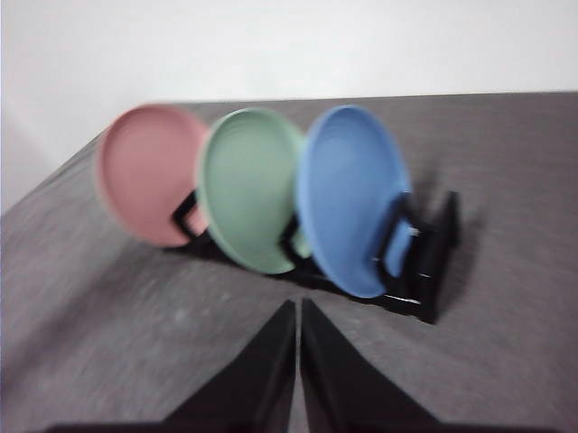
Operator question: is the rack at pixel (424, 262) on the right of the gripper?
yes

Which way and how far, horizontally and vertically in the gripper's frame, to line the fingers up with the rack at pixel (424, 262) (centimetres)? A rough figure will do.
The gripper should go 12 cm right and 11 cm down.

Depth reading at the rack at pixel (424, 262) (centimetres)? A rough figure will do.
Roughly 38 cm from the viewpoint.

